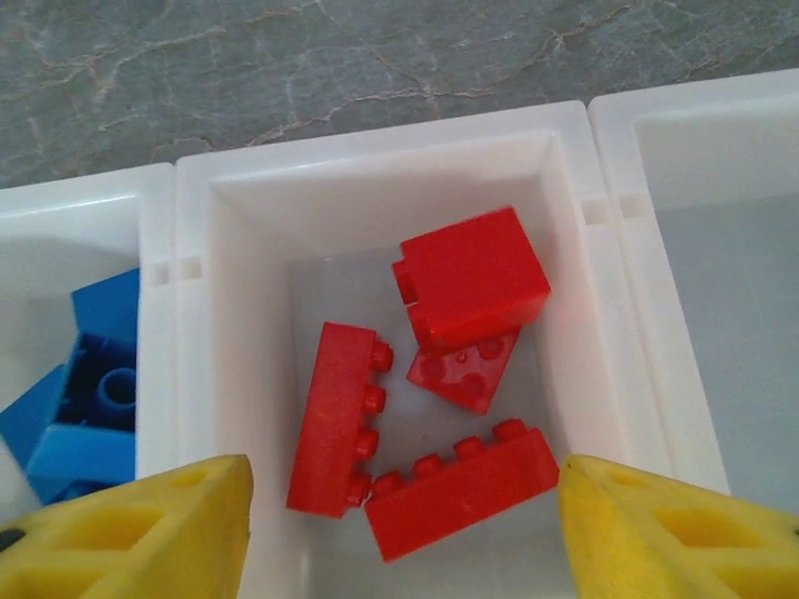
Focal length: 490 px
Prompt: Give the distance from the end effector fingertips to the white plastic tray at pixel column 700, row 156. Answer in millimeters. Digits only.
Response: 139

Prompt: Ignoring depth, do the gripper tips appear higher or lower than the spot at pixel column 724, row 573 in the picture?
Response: higher

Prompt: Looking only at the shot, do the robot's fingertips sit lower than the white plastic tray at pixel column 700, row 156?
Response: yes

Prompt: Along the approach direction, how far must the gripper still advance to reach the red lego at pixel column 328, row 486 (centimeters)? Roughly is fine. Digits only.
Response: 5

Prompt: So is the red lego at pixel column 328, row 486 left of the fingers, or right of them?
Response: left

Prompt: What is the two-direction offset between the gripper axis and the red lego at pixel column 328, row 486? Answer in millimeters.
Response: left: 26, then down: 56

